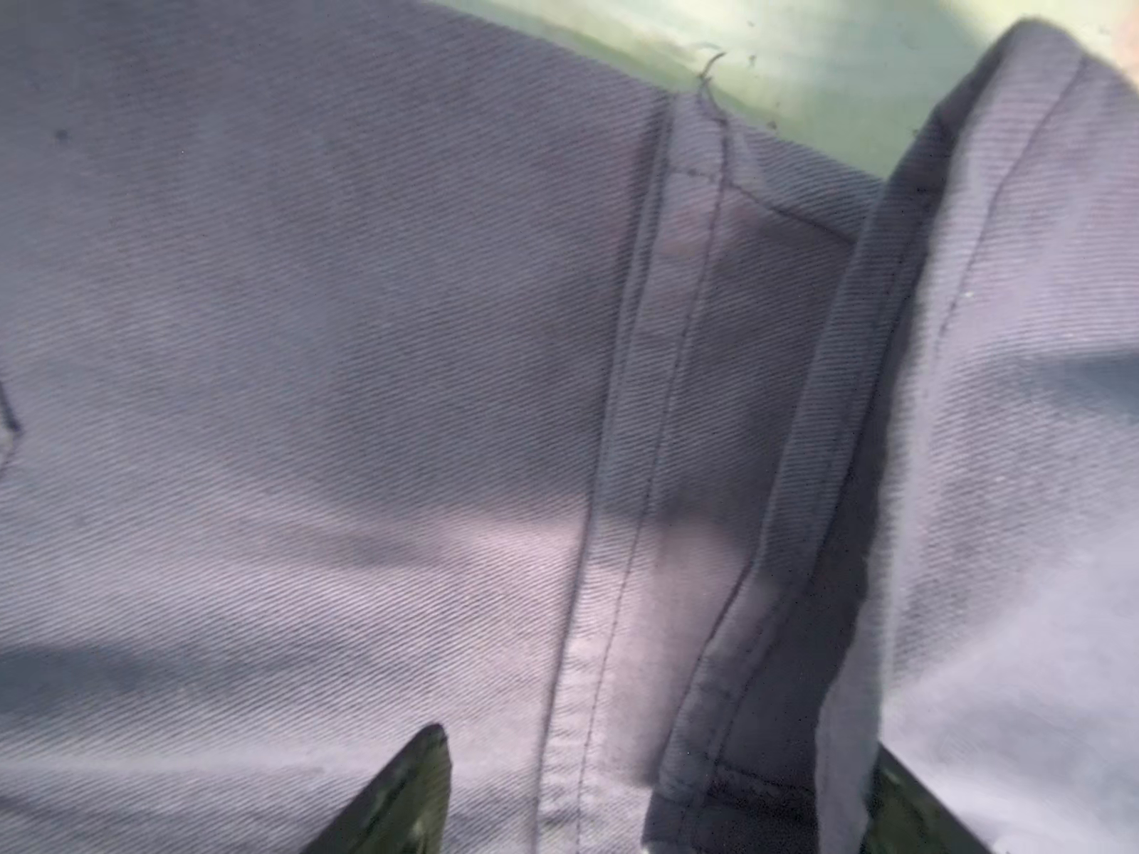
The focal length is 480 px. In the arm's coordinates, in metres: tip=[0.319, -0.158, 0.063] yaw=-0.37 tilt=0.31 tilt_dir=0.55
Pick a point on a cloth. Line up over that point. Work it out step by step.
Cloth: pixel (467, 366)
Going straight down, the gripper lands at: (606, 618)
Offset right in the image ≈ -0.033 m
Offset up in the image ≈ 0.066 m
Image right, in the arm's axes = (cos(yaw), sin(yaw)) = (cos(-0.37), sin(-0.37)) = (0.932, -0.362)
Image up, in the arm's axes = (-sin(yaw), cos(yaw)) = (0.362, 0.932)
Move = offset right · image right + offset up · image up = -0.033 · (0.932, -0.362) + 0.066 · (0.362, 0.932) = (-0.007, 0.073) m
Goal = tip + move = (0.319, -0.158) + (-0.007, 0.073) = (0.312, -0.085) m
Distance to move = √((-0.007)² + 0.073²) = 0.073 m
Lined up before the move (within 0.02 m)? 0.073 ≥ 0.02, so no
